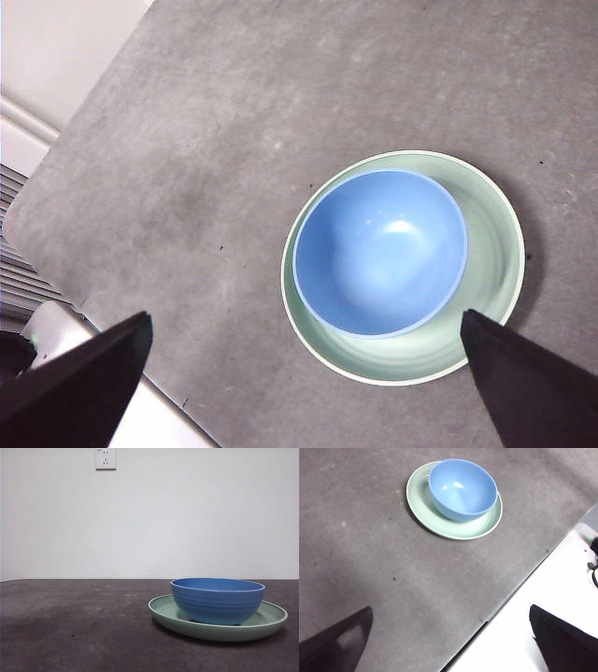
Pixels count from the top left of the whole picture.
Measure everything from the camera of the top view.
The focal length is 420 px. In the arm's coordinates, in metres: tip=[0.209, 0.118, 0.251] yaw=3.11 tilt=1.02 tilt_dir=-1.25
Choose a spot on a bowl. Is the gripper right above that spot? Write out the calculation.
Bowl: pixel (381, 252)
Where the gripper would land: (465, 418)
Gap right in the image ≈ -0.044 m
Gap up in the image ≈ 0.135 m
Image right, in the arm's axes = (cos(yaw), sin(yaw)) = (cos(3.11), sin(3.11)) = (-1.000, 0.032)
Image up, in the arm's axes = (-sin(yaw), cos(yaw)) = (-0.032, -1.000)
Move = gap right × image right + gap up × image up = -0.044 × (-1.000, 0.032) + 0.135 × (-0.032, -1.000) = (0.040, -0.136) m
New position = tip + move = (0.209, 0.118) + (0.040, -0.136) = (0.249, -0.018) m
Distance to move = √(0.040² + (-0.136)²) = 0.142 m
Lined up (within 0.02 m)? 0.142 ≥ 0.02, so no
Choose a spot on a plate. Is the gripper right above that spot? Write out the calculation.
Plate: pixel (491, 224)
Where the gripper would land: (465, 418)
Gap right in the image ≈ 0.048 m
Gap up in the image ≈ 0.139 m
Image right, in the arm's axes = (cos(yaw), sin(yaw)) = (cos(3.11), sin(3.11)) = (-1.000, 0.032)
Image up, in the arm's axes = (-sin(yaw), cos(yaw)) = (-0.032, -1.000)
Move = gap right × image right + gap up × image up = 0.048 × (-1.000, 0.032) + 0.139 × (-0.032, -1.000) = (-0.052, -0.137) m
New position = tip + move = (0.209, 0.118) + (-0.052, -0.137) = (0.157, -0.019) m
Distance to move = √((-0.052)² + (-0.137)²) = 0.147 m
Lined up (within 0.02 m)? 0.147 ≥ 0.02, so no
